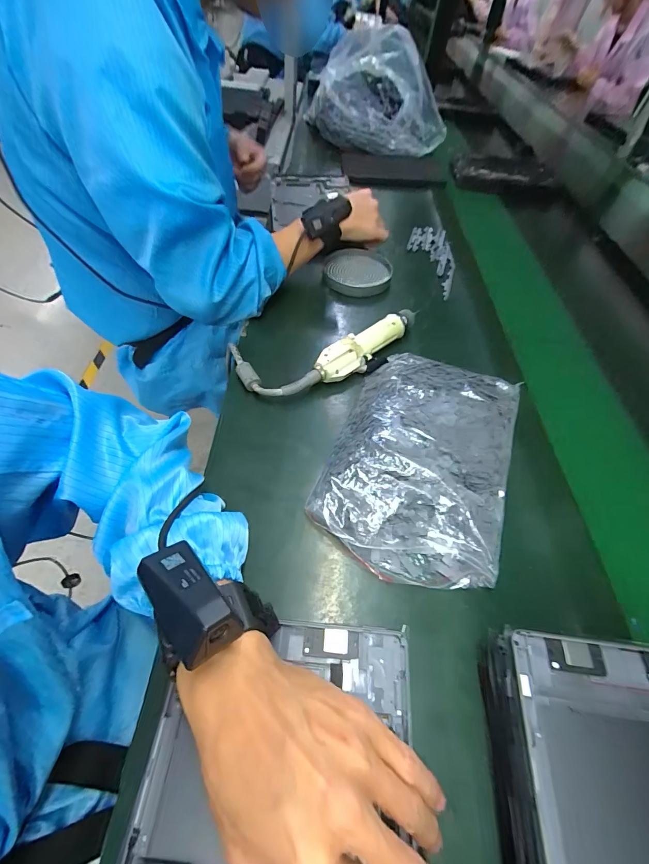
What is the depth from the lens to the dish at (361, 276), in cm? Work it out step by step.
Edge pixels: (322, 273), (392, 273)
Actual size across the line of sight ≈ 11.7 cm
Size in the image = 392 - 322 = 70 px
Focal length ≈ 360 px
Depth = focal length × actual size / size in the image = 360 × 11.7 / 70 = 60.2 cm
